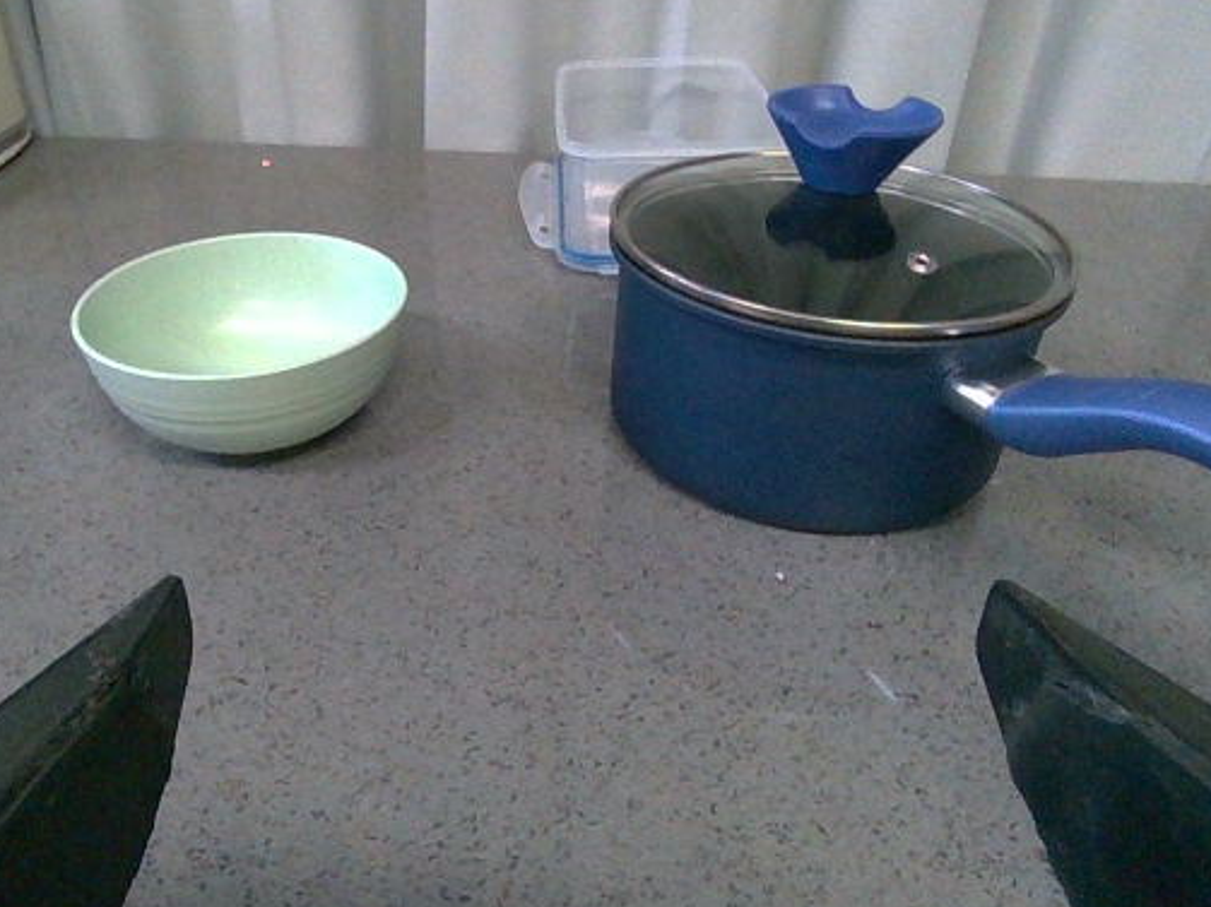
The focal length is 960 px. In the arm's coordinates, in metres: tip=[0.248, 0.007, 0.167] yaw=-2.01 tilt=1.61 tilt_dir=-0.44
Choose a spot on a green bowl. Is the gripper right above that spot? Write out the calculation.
Green bowl: pixel (239, 340)
Spot straight below the gripper: below the picture
Error right in the picture ≈ -0.128 m
Error up in the picture ≈ 0.323 m
Picture right, in the arm's axes = (cos(yaw), sin(yaw)) = (cos(-2.01), sin(-2.01)) = (-0.425, -0.905)
Picture up, in the arm's axes = (-sin(yaw), cos(yaw)) = (0.905, -0.425)
Move = error right × picture right + error up × picture up = -0.128 × (-0.425, -0.905) + 0.323 × (0.905, -0.425) = (0.347, -0.021) m
Goal = tip + move = (0.248, 0.007) + (0.347, -0.021) = (0.595, -0.014) m
Length of the move = √(0.347² + (-0.021)²) = 0.348 m
Lined up (within 0.02 m)? 0.348 ≥ 0.02, so no
